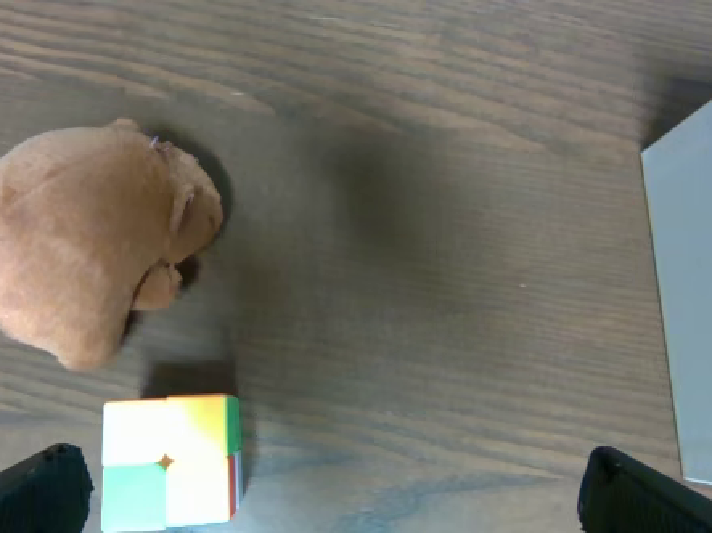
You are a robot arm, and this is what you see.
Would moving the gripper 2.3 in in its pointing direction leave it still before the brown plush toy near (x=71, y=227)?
Yes.
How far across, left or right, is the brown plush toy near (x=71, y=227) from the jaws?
Left: 3.7 in.
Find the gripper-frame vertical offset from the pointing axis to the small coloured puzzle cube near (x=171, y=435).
Down: 2.8 in.
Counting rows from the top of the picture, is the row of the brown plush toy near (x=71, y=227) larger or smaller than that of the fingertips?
Smaller.
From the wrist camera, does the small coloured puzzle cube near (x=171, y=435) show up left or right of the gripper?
Left.
